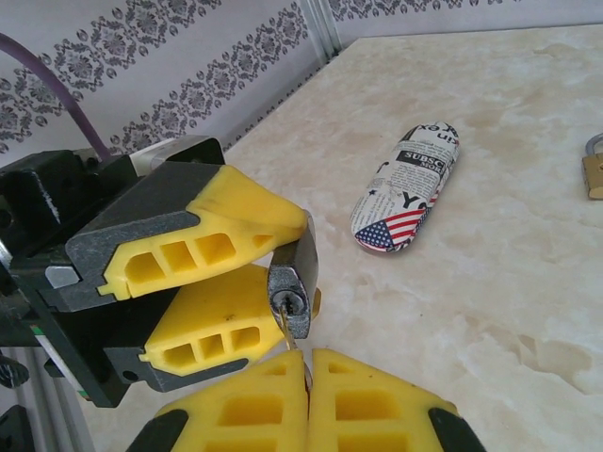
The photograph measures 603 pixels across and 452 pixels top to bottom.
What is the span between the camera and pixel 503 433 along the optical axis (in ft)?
0.713

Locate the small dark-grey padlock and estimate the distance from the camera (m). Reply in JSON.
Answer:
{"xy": [290, 275], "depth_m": 0.114}

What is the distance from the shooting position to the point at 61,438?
35.8 cm

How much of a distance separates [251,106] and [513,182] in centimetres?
50.9

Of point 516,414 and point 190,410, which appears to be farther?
point 516,414

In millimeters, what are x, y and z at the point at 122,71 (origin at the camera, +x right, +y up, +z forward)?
(-269, 239, 552)

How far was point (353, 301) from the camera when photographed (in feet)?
1.053

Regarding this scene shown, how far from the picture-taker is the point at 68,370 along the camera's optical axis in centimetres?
13.2

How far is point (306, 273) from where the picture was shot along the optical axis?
122 millimetres

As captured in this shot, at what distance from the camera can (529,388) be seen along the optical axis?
227mm

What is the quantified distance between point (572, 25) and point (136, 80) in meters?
0.611

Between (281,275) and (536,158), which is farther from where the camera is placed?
(536,158)

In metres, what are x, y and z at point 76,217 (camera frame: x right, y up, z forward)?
(-0.081, 0.004, 0.132)

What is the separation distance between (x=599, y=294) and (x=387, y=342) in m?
0.146

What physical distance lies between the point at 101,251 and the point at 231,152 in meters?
0.515

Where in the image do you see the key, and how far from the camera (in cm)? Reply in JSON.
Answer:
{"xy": [285, 331], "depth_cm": 12.4}

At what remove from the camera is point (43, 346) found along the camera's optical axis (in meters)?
0.127

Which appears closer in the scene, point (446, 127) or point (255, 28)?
point (446, 127)

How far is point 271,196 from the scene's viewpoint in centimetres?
13.1
